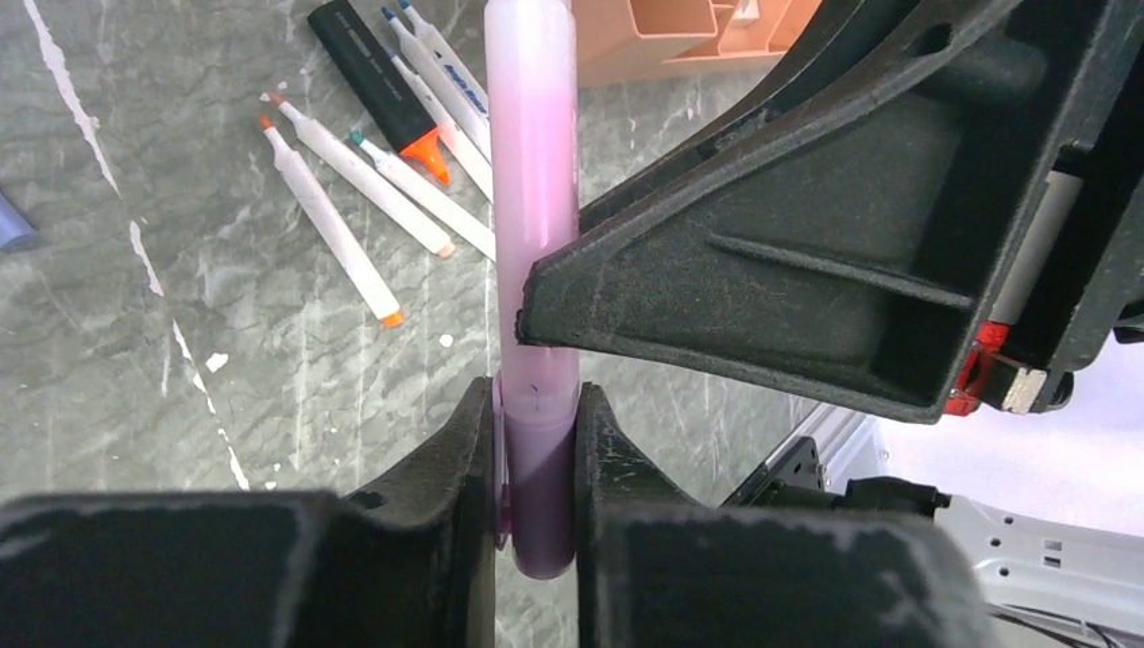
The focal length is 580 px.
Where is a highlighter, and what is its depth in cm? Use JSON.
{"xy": [383, 91], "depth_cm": 28.8}
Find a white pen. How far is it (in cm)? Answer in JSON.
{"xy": [304, 185], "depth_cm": 26.8}
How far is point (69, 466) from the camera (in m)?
0.213
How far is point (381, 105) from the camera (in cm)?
28.8
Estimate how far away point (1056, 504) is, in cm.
62.9
